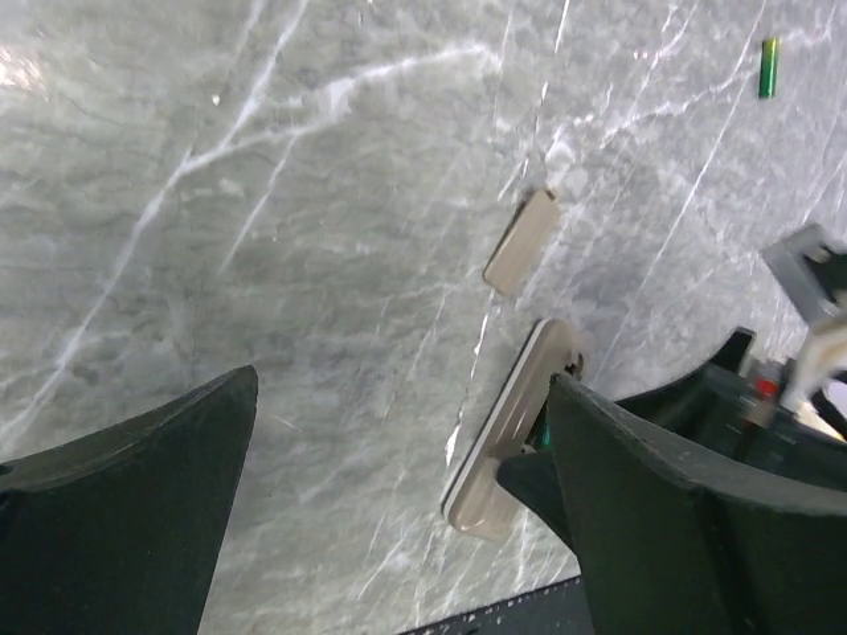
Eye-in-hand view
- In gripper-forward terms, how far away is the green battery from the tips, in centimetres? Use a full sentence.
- In the pointing direction, the distance still to close between the jaws and the green battery is 34.6 cm.
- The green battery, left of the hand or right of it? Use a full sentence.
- Relative to the gripper, the green battery is on the right.
